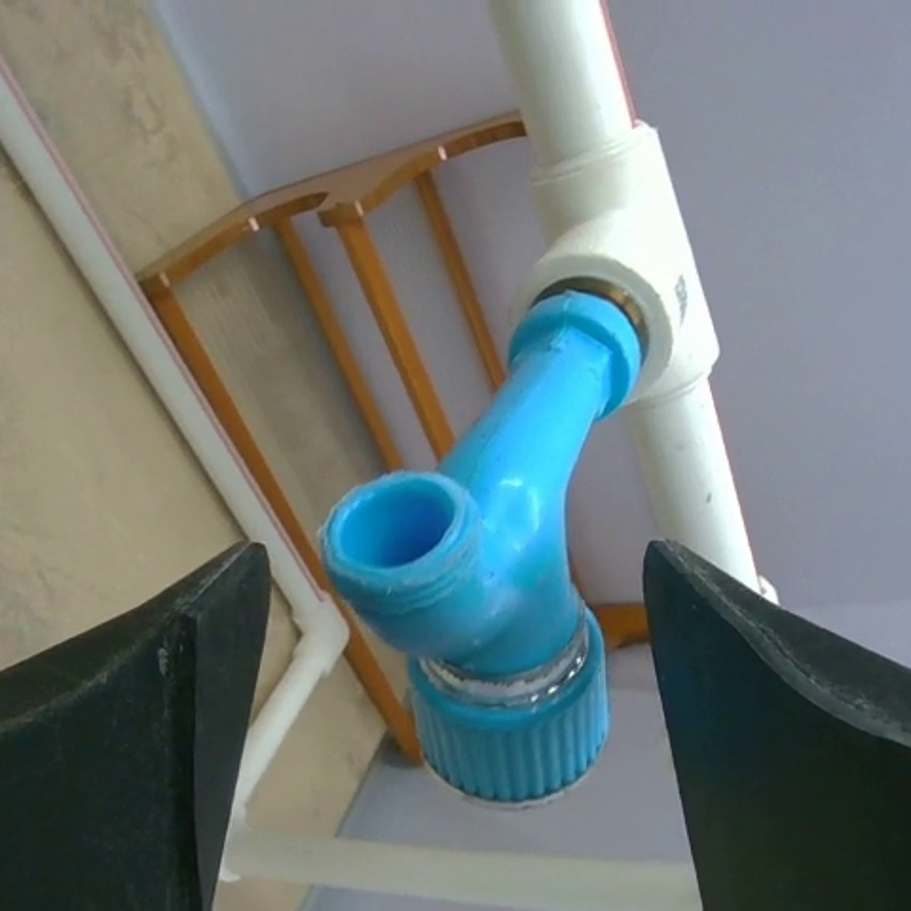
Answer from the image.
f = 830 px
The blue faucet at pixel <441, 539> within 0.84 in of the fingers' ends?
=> No
